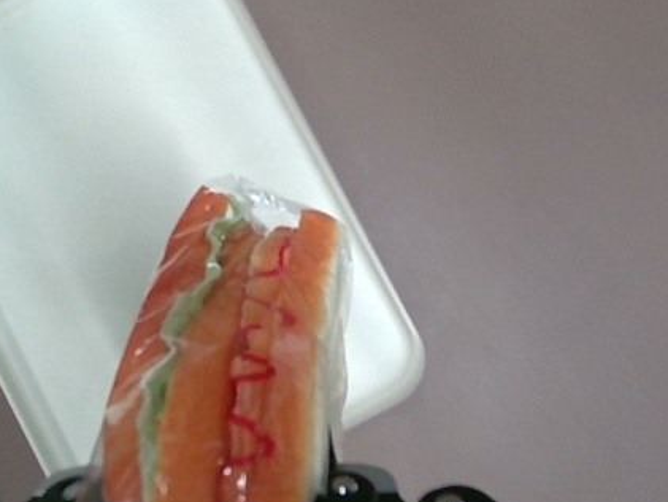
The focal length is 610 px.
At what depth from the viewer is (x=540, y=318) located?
439mm

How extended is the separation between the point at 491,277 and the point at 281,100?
19.0 centimetres

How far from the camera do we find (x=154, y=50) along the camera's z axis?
41.4 centimetres

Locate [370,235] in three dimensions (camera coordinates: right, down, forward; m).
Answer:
(0.024, -0.011, 0.429)

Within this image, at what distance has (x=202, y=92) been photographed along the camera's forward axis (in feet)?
1.366

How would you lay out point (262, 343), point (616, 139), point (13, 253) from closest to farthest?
point (262, 343)
point (13, 253)
point (616, 139)

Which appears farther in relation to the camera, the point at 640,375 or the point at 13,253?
the point at 640,375

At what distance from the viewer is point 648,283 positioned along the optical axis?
0.445 metres

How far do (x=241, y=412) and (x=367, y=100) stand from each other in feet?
1.107

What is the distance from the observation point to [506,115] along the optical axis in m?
0.436

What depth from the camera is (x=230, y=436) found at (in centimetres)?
11.8

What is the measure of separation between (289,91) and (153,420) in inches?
13.19

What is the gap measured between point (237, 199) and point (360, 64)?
281 mm

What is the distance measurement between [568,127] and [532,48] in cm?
6.1

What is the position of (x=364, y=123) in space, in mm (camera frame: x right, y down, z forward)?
(20, -89, 428)

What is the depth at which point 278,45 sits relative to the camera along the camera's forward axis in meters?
0.422

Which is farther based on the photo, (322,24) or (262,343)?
(322,24)

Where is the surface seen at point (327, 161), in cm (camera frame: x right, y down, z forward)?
(-0.5, -6.3, 42.6)

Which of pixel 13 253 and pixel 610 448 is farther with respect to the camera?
pixel 610 448

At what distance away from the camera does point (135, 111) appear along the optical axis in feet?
1.355

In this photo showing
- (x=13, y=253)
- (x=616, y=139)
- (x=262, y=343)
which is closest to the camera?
(x=262, y=343)

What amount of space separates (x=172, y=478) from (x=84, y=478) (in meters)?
0.017

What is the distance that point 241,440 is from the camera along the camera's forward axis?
11.7 cm
